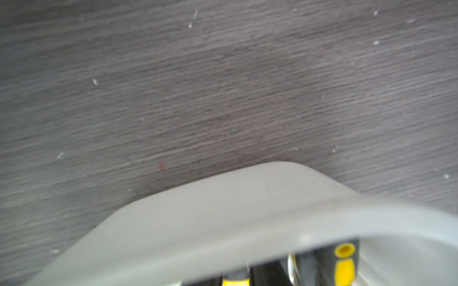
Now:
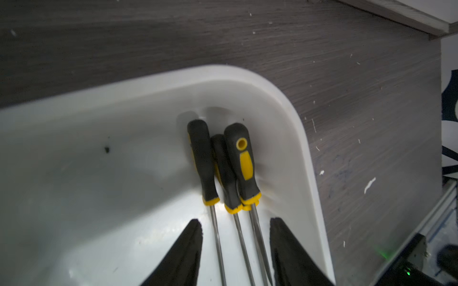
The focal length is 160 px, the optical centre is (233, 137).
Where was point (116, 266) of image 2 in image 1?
out of view
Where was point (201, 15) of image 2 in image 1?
[292, 26]
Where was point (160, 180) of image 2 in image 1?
hidden
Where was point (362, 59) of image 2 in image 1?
out of view
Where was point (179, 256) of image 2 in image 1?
moved
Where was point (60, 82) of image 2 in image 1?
[125, 132]
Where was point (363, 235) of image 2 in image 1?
out of view
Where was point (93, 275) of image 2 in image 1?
out of view
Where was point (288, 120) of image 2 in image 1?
moved
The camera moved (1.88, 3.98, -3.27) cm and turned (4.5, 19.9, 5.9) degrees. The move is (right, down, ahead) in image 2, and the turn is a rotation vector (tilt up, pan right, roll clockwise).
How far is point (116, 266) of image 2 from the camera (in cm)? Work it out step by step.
In image 1: out of view, so can't triangulate
Estimated depth: about 10.3 cm
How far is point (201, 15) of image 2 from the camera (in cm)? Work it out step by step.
In image 1: (292, 26)
Lens distortion: small, but non-square pixels can throw off triangulation
Estimated depth: about 12.1 cm
